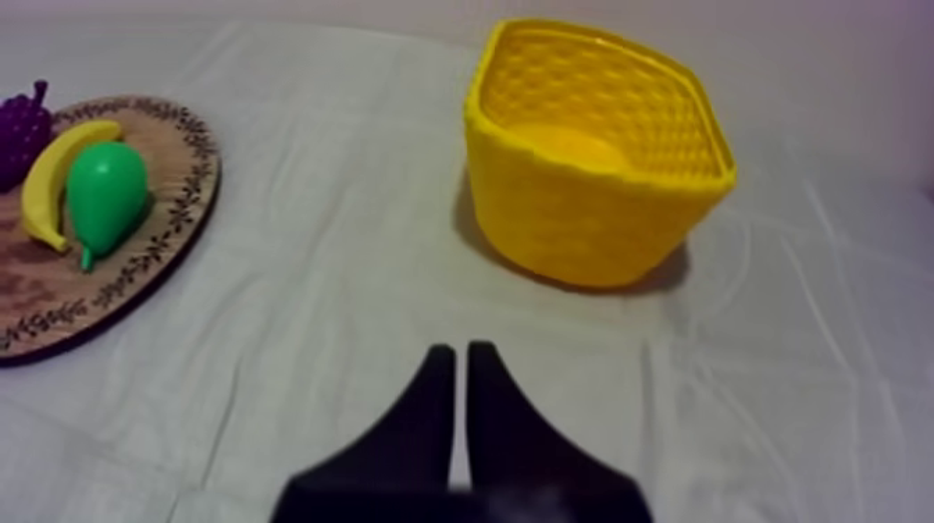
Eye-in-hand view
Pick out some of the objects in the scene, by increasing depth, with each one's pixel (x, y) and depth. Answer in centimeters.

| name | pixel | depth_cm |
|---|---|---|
| round wooden board | [49, 306] | 27.6 |
| green toy pear | [106, 198] | 30.3 |
| yellow toy banana | [41, 213] | 30.6 |
| yellow plastic basket | [594, 155] | 48.6 |

